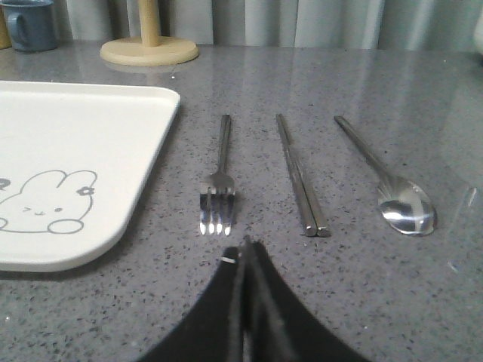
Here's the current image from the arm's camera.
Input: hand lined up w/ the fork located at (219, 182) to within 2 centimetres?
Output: Nope
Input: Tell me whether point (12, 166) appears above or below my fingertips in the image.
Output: Above
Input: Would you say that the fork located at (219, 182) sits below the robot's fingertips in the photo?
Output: Nope
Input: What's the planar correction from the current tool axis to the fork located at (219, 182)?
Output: Left 1.8 centimetres, then down 2.7 centimetres
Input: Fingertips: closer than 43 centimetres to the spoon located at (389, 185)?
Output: Yep
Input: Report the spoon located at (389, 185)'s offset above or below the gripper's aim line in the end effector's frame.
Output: Down 3.5 centimetres
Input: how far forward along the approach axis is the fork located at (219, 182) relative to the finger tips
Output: 14.3 centimetres
